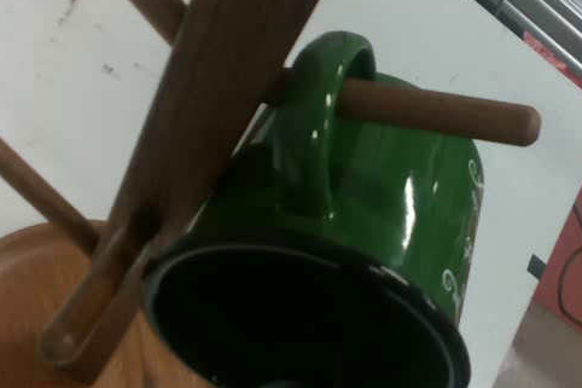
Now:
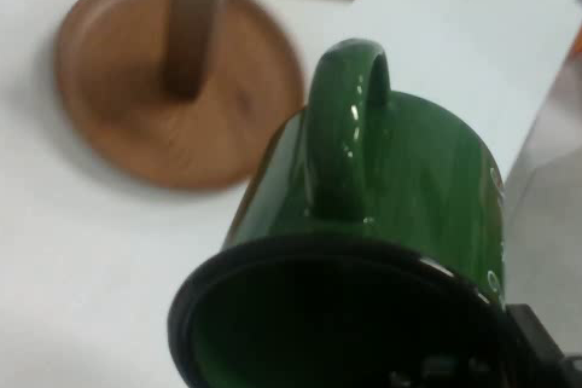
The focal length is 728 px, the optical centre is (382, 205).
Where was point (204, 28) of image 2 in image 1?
[114, 327]
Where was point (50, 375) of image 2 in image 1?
out of view
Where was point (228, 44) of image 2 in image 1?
[143, 311]
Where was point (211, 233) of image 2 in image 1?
out of view
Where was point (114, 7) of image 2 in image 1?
[8, 266]
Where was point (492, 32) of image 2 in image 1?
hidden
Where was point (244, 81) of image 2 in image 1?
[155, 358]
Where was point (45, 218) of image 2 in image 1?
out of view
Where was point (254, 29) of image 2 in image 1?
hidden
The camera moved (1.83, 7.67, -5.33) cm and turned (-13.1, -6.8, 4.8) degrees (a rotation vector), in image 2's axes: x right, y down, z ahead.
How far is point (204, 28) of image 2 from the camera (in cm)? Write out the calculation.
Match in image 1: (114, 327)
Lens distortion: small
With the camera's turn undone = (114, 327) rotated by (13.1, 6.8, -4.8) degrees = (215, 175)
Shift in y = 175 - 28 = 147 px
Pixels from centre = 175 - 205 = -30 px
Depth = (focal length · move down - pixels from centre · move ahead) / shift = (728 · 7.67 - (-30) · (-5.33)) / 147 = (5583.76 - 159.9) / 147 = 5423.86 / 147 = 36.9 cm
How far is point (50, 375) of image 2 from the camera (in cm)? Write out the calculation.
Match in image 1: out of view, so can't triangulate
Depth ≈ 39.3 cm
